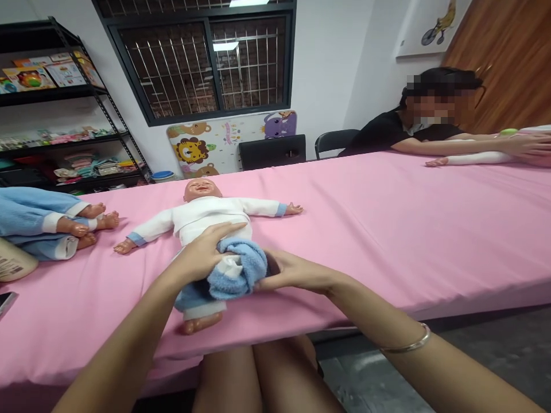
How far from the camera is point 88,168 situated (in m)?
1.650

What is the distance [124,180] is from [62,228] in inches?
79.34

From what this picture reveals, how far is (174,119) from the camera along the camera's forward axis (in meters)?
1.743

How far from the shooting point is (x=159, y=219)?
0.413 metres

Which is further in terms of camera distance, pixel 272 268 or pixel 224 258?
pixel 272 268

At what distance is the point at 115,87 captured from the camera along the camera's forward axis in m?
1.474

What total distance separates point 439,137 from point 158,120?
2.252m

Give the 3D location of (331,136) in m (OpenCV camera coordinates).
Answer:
(0.398, -0.698, 1.522)

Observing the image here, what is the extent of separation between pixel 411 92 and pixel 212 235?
129.6cm

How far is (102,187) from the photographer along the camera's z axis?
181.0 cm

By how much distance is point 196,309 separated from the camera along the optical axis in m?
0.233

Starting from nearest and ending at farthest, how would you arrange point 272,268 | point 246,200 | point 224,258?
1. point 224,258
2. point 272,268
3. point 246,200

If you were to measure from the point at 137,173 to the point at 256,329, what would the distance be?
2.243 metres

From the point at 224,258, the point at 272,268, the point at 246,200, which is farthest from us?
the point at 246,200

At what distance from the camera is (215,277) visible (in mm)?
211

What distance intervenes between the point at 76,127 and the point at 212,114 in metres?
1.458

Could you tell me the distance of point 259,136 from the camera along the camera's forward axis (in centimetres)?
225.9

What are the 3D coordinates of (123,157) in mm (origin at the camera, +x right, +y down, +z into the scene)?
(-1785, -787, 1808)

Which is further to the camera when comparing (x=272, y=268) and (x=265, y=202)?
(x=265, y=202)

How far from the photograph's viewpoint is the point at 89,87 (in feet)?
3.847

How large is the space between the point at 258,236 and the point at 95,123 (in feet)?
8.175

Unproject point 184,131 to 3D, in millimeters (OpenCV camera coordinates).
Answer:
(-968, -1083, 1792)
